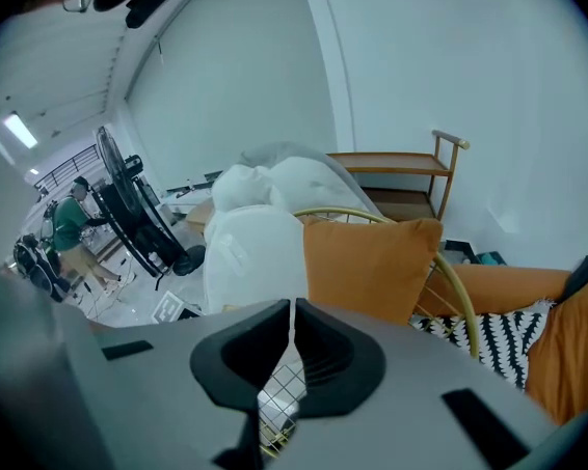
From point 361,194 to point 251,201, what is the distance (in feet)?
1.151

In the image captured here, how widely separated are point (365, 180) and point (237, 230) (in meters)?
0.859

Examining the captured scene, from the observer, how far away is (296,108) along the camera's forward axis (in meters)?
0.896

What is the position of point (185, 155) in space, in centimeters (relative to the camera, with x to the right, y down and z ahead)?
(-144.1, -103.0, 167.9)

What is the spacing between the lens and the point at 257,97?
0.924 metres

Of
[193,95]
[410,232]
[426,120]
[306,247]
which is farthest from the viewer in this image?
[193,95]

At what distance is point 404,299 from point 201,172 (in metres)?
2.274

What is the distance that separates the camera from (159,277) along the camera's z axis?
1376 millimetres

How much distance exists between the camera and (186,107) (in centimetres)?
118.5

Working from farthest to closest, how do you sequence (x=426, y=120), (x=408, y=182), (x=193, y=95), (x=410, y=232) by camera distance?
(x=193, y=95)
(x=408, y=182)
(x=426, y=120)
(x=410, y=232)

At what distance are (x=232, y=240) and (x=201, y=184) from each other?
6.760 ft

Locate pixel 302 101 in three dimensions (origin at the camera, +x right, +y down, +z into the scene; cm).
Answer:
(5.7, -90.0, 84.7)

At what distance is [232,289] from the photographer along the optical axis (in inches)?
14.99

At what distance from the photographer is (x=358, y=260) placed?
0.183 meters

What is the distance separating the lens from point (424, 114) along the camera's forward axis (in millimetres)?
511

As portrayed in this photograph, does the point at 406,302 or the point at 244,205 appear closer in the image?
the point at 406,302

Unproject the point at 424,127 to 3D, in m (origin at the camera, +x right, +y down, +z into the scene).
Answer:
(0.668, -0.539, 0.550)

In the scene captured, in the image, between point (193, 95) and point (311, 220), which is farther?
point (193, 95)

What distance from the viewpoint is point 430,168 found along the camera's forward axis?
0.450m

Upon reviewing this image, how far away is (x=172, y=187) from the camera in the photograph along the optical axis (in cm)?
234.9

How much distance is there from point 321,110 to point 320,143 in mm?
231

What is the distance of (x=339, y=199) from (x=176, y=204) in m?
2.846

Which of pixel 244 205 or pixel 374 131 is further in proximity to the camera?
pixel 374 131
